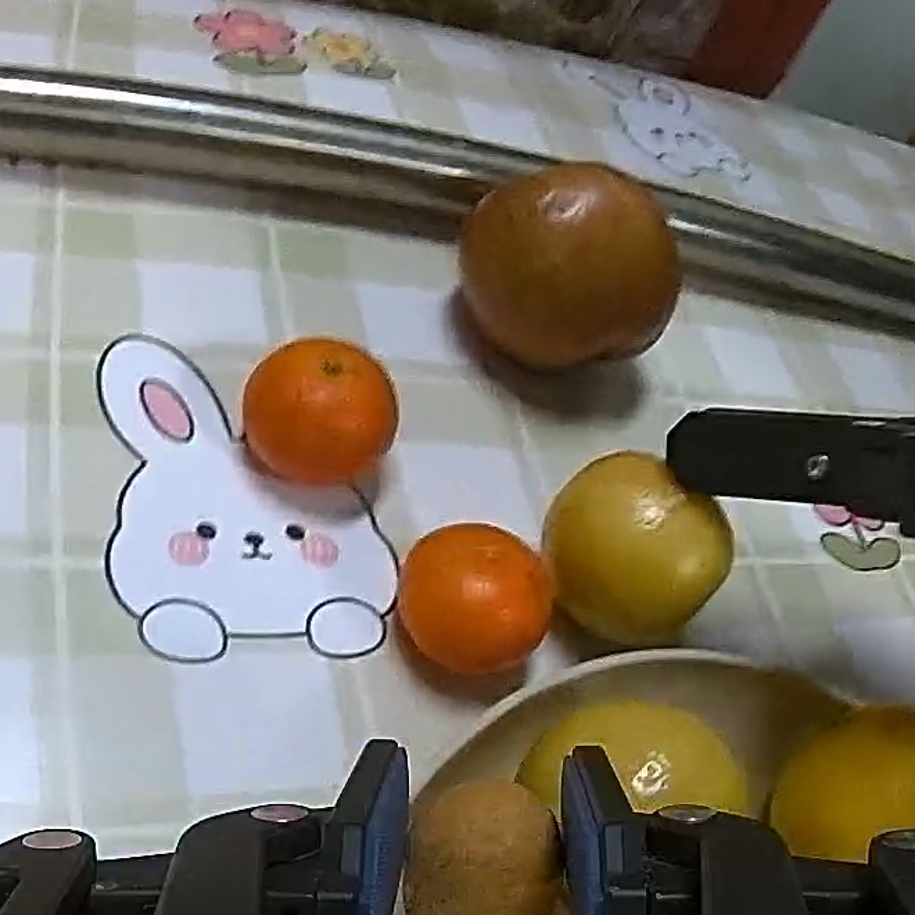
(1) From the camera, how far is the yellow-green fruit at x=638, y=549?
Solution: roughly 21.9cm
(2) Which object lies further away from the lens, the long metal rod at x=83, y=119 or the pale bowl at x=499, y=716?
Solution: the long metal rod
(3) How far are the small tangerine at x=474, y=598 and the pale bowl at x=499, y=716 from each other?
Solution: roughly 3.0cm
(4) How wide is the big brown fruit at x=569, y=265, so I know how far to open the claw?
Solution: roughly 5.9cm
